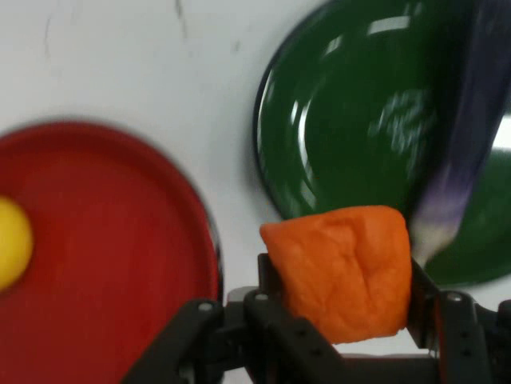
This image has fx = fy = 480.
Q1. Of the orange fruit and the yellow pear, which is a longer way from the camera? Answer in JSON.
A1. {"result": "yellow pear"}

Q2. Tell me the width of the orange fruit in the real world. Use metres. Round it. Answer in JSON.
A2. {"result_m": 0.04}

